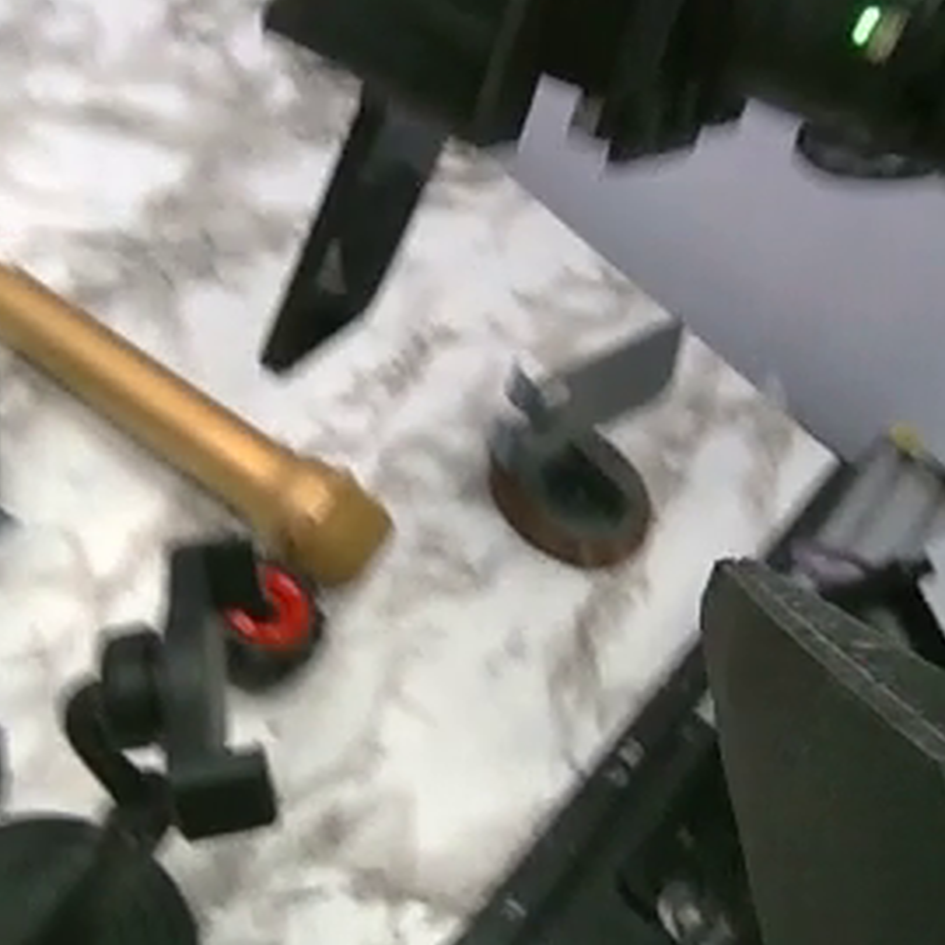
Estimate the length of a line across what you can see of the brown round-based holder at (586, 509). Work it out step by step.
Real span ≈ 5.9 cm
Edge pixels: (561, 457), (588, 570)
Apparent span = √((588 − 561)² + (570 − 457)²) = 116 px
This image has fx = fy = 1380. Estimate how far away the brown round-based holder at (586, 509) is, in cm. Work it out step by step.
Distance from the camera = focal length × real span ÷ apparent span = 1380 × 5.9 ÷ 116 = 70.2 cm
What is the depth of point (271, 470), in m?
0.601
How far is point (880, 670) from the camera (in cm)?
10.8
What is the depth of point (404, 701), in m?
0.599
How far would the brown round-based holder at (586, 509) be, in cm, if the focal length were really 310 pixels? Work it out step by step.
Distance from the camera = focal length × real span ÷ apparent span = 310 × 5.9 ÷ 116 = 15.8 cm
